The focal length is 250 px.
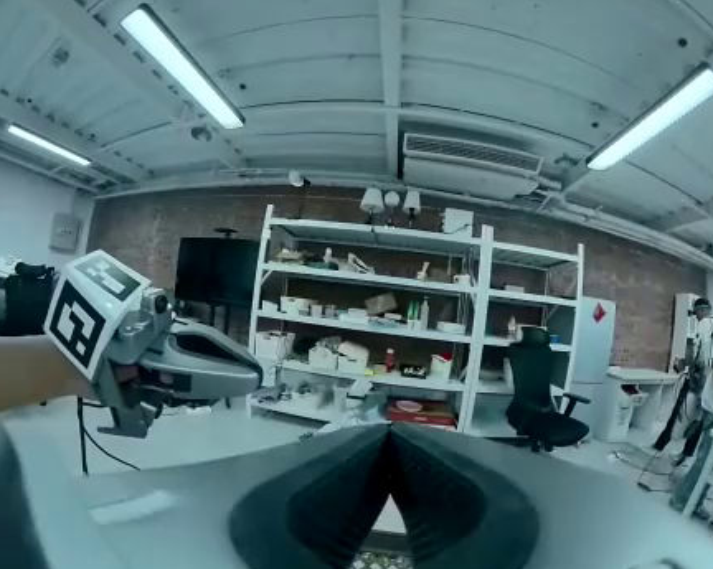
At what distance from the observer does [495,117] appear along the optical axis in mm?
1660

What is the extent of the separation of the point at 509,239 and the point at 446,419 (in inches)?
79.75

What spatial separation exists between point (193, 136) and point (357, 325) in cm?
218.2

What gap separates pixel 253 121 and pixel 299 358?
93.80 inches

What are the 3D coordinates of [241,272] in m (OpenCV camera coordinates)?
(-1.145, -0.121, 2.420)

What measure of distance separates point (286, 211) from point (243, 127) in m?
1.04

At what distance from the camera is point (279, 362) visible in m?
2.11

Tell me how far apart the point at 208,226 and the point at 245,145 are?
1.11 metres

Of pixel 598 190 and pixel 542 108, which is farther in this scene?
pixel 598 190

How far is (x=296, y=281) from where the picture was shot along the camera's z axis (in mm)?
2736

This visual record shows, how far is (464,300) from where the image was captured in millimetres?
2406

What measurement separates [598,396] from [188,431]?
3.82m

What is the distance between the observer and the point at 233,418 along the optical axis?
2076 millimetres

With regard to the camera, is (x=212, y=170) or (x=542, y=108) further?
(x=212, y=170)

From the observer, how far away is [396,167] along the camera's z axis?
98.56 inches

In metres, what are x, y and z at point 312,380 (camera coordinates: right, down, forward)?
(-0.478, 1.006, 2.528)

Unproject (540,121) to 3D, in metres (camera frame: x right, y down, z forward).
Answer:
(1.451, -1.382, 1.508)

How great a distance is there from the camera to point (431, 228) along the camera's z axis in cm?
256.6

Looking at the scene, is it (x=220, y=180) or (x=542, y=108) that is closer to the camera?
(x=542, y=108)

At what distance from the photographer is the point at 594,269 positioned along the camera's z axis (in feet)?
7.31

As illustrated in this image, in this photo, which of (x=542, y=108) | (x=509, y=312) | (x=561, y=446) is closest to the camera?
(x=561, y=446)

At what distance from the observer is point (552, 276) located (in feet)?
7.53

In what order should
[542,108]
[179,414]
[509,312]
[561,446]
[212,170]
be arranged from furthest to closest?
[212,170] → [509,312] → [179,414] → [542,108] → [561,446]
